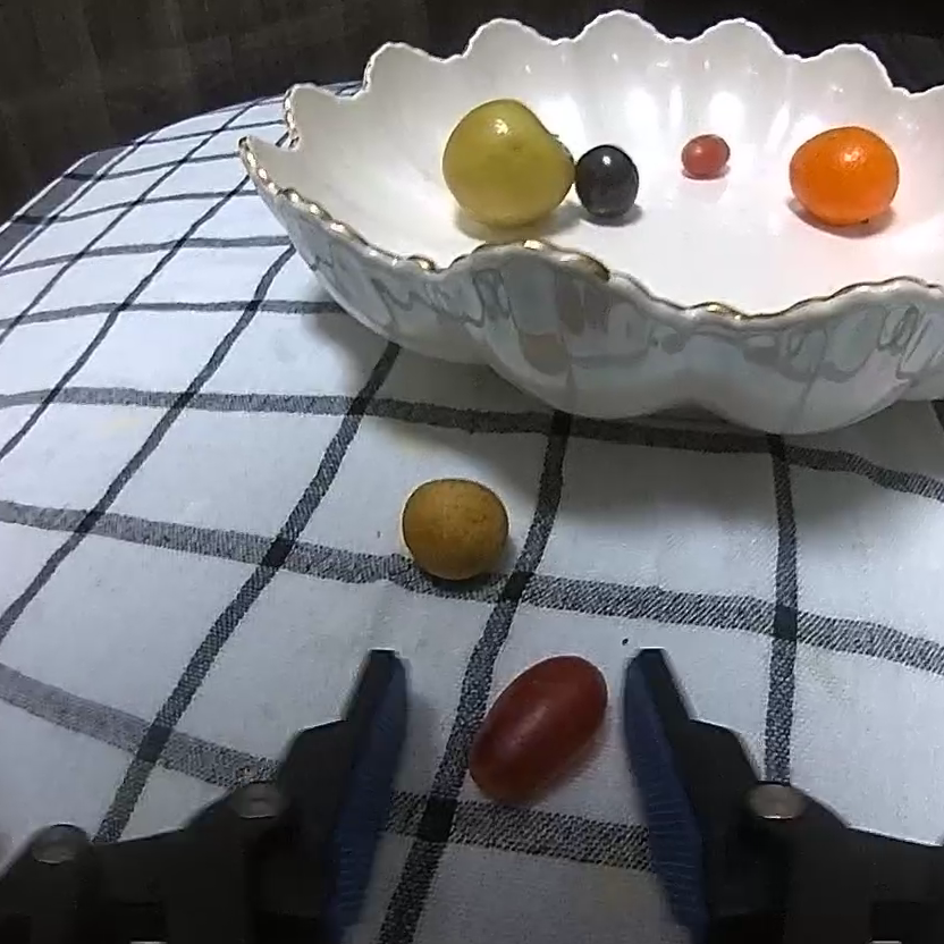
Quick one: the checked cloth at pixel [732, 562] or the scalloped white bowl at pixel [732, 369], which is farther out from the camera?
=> checked cloth
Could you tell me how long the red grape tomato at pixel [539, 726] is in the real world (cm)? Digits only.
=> 3.1
